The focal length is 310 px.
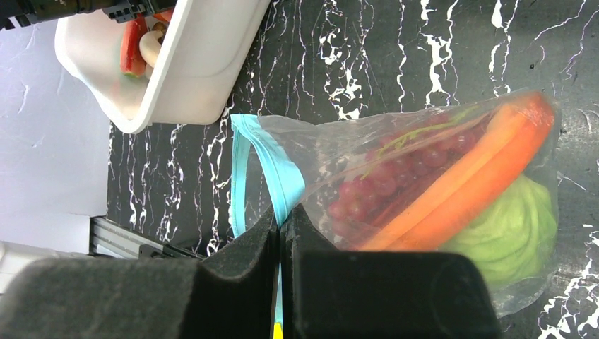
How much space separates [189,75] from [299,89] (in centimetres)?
14.5

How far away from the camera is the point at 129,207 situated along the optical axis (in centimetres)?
66.5

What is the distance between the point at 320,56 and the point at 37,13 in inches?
12.89

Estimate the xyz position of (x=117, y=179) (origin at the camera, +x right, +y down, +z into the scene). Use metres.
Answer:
(-0.415, 0.016, 0.692)

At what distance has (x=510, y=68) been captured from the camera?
0.944ft

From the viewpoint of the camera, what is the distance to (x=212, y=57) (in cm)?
40.6

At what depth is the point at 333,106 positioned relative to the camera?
0.391m

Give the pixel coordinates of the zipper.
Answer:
[275, 173]

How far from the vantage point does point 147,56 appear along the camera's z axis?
518 mm

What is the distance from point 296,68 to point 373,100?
0.125 meters

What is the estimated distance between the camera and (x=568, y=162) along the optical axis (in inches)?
10.42

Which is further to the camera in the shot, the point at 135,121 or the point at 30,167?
the point at 30,167

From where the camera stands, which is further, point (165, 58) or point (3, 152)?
point (3, 152)

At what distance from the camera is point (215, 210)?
51.3 centimetres

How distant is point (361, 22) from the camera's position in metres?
0.370

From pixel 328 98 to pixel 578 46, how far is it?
0.243 m

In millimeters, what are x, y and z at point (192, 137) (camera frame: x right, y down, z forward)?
(-191, -63, 545)

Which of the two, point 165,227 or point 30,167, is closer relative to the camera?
point 165,227
